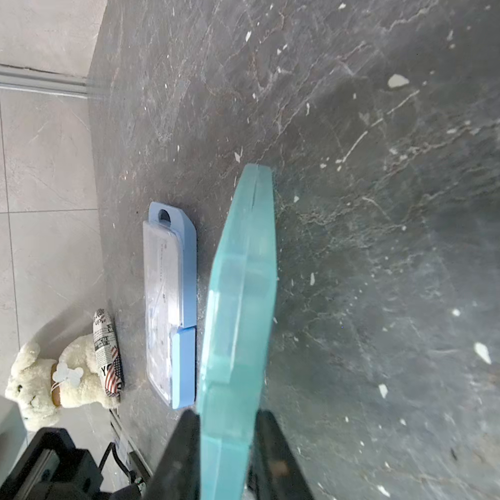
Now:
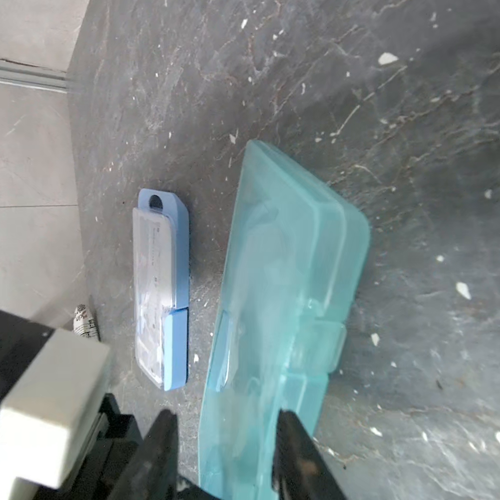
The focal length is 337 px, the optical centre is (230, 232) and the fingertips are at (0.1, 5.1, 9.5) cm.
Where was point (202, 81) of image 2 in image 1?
[208, 95]
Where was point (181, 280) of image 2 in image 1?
[189, 298]
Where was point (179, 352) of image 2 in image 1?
[187, 370]
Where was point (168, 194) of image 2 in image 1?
[176, 210]
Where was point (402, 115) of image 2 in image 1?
[413, 146]
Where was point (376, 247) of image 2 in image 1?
[383, 291]
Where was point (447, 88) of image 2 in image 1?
[466, 119]
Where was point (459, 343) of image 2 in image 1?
[477, 411]
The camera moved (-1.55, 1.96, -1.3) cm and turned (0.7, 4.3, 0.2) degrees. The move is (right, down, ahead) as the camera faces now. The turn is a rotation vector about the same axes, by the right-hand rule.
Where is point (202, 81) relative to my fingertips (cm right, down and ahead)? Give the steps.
Same point in image 1: (208, 95)
Lens distortion: small
Corrected for the turn = (208, 95) rotated by (-0.7, -4.3, -0.2) degrees = (182, 99)
Shift in x = 182 − 202 = -20 px
Pixels from centre = 182 − 230 = -48 px
Depth = (focal length × move right − pixels from centre × move ahead) / shift = (337 × (-1.55) − (-48) × (-1.3)) / (-20) = (-522.35 − 62.4) / (-20) = -584.75 / (-20) = 29.2 cm
Right of the camera ≈ -2.4 cm
Down from the camera ≈ -12.3 cm
Offset = (right, down, depth) − fingertips = (-2.4, -12.3, 29.2) − (0.1, 5.1, 9.5) = (-2.5, -17.4, 19.7) cm
Is that point where the fingertips would close? no
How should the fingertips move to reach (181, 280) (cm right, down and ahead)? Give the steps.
Same point in image 1: (189, 298)
Lens distortion: small
Corrected for the turn = (189, 298) rotated by (-0.7, -4.3, -0.2) degrees = (163, 303)
Shift in y = 303 − 280 = 23 px
Pixels from centre = 303 − 232 = 71 px
Depth = (focal length × move down − pixels from centre × move ahead) / shift = (337 × 1.96 − 71 × (-1.3)) / 23 = (660.52 − (-92.3)) / 23 = 752.82 / 23 = 32.7 cm
Right of the camera ≈ -4.7 cm
Down from the camera ≈ 4.3 cm
Offset = (right, down, depth) − fingertips = (-4.7, 4.3, 32.7) − (0.1, 5.1, 9.5) = (-4.8, -0.8, 23.2) cm
Is that point where the fingertips would close? no
